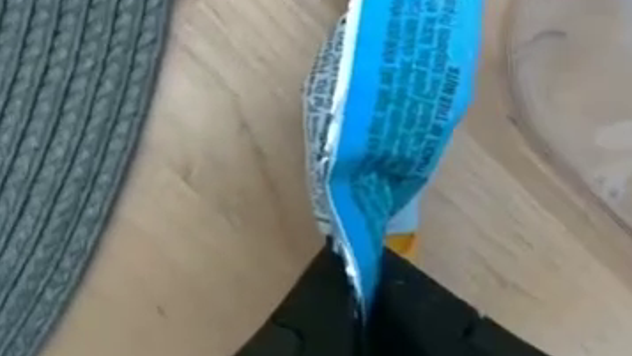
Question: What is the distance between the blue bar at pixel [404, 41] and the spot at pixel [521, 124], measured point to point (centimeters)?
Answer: 4.6

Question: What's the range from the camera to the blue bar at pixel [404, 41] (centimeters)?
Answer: 8.4

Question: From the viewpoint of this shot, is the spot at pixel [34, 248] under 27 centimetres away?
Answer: Yes.

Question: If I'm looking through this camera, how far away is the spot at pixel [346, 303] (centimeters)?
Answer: 7.9

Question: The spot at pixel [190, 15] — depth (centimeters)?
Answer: 11.3

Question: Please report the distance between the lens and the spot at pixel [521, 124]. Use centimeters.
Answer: 11.8

